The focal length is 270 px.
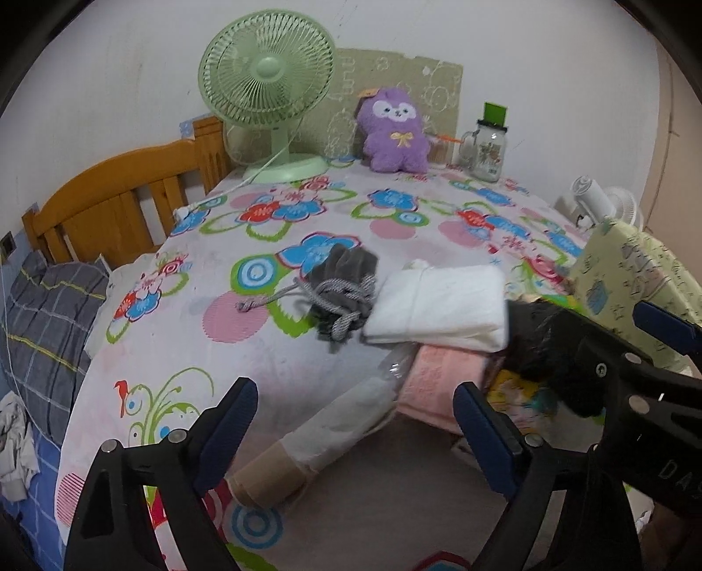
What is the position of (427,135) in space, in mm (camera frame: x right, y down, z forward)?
(169, -396, 518)

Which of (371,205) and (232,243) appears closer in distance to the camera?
(232,243)

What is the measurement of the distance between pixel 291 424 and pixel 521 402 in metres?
0.131

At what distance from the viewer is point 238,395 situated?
9.1 centimetres

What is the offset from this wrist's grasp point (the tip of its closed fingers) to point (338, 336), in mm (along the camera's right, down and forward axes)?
(-9, -17, 34)

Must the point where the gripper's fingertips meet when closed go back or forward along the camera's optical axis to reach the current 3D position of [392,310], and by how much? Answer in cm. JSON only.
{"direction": "forward", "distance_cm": 3.9}

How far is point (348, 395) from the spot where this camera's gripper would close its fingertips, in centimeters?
1.2

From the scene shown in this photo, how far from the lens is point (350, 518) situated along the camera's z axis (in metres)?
0.103

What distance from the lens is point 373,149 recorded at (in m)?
0.469

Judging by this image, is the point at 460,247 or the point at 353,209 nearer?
the point at 460,247

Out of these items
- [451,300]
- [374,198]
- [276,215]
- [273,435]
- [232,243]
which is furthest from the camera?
[374,198]

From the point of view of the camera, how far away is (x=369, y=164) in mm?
536

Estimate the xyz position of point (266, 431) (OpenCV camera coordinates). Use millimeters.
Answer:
(-50, 70, 136)

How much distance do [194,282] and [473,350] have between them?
244 millimetres

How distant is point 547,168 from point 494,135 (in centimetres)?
36.4

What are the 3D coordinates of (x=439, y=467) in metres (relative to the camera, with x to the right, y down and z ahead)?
(0.046, 0.087, 0.123)

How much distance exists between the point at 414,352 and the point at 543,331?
8.7cm

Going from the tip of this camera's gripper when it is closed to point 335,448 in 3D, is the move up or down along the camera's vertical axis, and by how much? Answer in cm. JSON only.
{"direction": "down", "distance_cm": 3.2}

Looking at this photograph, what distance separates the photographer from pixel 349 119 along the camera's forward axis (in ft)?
1.706

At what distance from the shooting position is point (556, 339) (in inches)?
4.68

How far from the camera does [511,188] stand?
504mm

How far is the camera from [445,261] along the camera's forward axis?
26.1cm

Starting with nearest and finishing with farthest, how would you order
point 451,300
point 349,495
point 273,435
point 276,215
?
point 349,495 < point 273,435 < point 451,300 < point 276,215

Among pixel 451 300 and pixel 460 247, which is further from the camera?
pixel 460 247

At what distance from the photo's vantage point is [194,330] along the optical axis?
0.613ft

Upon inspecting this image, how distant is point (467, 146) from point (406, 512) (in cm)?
65.6

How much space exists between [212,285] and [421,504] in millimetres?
237
